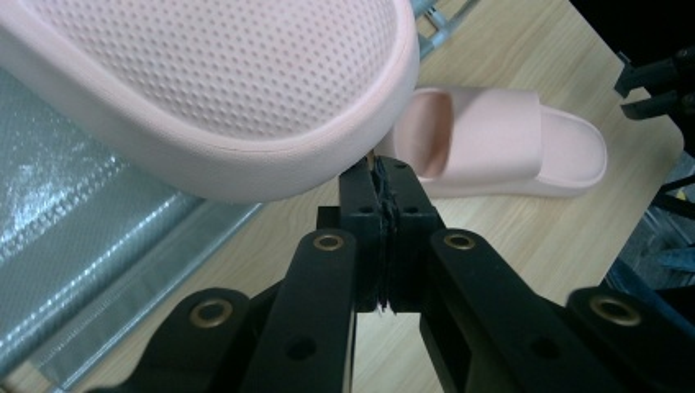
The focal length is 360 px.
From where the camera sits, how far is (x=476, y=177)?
30.4 centimetres

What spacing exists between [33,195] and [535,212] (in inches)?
17.33

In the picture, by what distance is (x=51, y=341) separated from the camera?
9.74 inches

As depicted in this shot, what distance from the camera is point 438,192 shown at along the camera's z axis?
326 millimetres

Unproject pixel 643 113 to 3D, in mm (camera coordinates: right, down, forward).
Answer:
(276, -78, 329)

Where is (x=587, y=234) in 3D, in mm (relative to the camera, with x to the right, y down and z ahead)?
(261, 41, 385)

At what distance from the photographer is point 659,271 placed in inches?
50.38

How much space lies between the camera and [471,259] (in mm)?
72

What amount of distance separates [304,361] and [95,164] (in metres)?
0.29

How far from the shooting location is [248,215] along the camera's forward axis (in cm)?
29.2

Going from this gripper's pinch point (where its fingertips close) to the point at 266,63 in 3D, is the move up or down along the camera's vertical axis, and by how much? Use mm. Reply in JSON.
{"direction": "up", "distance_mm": 31}

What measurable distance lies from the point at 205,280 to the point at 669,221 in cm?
167.3

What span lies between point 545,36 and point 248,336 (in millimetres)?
478

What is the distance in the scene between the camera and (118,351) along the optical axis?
10.19 inches

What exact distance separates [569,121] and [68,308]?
1.545ft

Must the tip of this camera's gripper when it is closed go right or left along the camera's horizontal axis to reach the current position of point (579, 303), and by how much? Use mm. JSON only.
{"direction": "right", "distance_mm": 35}

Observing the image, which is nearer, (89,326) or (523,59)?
(89,326)

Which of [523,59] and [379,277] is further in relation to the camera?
[523,59]

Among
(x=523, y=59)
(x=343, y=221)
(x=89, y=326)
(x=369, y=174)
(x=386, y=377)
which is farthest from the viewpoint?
(x=523, y=59)

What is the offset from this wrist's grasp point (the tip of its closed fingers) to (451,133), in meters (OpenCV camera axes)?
(0.081, -0.048, 0.186)

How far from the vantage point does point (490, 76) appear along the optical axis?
383 millimetres

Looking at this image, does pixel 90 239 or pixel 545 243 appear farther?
pixel 545 243

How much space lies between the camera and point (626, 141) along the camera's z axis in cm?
42.0

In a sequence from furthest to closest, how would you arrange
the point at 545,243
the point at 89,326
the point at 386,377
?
the point at 545,243
the point at 386,377
the point at 89,326

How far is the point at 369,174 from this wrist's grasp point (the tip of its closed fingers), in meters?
0.02

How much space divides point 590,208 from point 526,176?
14.7 cm

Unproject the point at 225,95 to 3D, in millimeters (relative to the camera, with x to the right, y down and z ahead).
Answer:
(-31, -26, 91)
